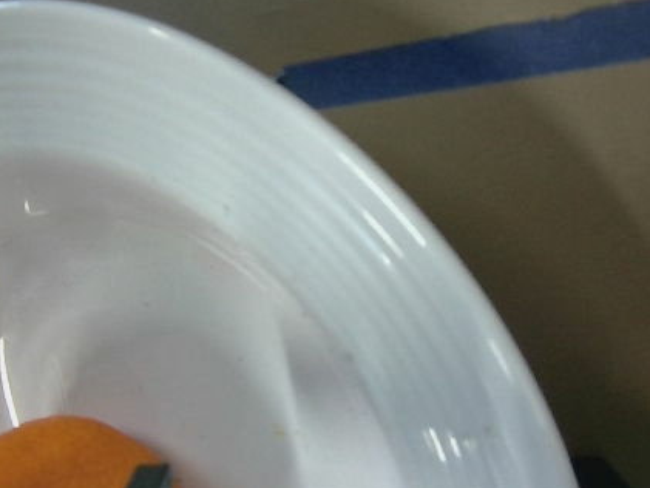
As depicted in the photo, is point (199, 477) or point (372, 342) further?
point (199, 477)

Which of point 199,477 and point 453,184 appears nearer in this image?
point 453,184

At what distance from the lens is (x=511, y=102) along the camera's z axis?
13.0 cm

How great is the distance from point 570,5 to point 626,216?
0.123ft

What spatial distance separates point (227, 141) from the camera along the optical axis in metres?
0.121

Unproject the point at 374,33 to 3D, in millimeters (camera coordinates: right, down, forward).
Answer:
(10, -41, 138)

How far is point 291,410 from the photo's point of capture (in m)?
0.161

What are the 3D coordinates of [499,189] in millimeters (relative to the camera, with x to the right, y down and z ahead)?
(33, -10, 135)

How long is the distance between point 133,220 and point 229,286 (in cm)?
2.5

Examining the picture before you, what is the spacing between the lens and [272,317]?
15.1cm

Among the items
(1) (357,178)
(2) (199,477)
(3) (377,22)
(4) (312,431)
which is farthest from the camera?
(2) (199,477)

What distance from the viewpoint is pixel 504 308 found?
0.141 metres

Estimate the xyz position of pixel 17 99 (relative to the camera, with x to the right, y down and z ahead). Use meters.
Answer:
(-0.062, -0.029, 0.143)

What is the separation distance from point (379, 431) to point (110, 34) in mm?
87

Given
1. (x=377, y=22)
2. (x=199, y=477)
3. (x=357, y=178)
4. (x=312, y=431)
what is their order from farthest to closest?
(x=199, y=477) > (x=312, y=431) > (x=377, y=22) > (x=357, y=178)

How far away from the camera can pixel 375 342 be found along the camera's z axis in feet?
0.395

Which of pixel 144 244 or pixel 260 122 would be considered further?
pixel 144 244

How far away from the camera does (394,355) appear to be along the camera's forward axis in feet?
0.391

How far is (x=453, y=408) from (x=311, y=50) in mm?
75

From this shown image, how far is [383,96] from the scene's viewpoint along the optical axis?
140mm

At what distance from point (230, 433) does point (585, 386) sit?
83mm

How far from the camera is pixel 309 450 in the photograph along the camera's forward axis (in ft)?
0.532

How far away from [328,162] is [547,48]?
0.045 m
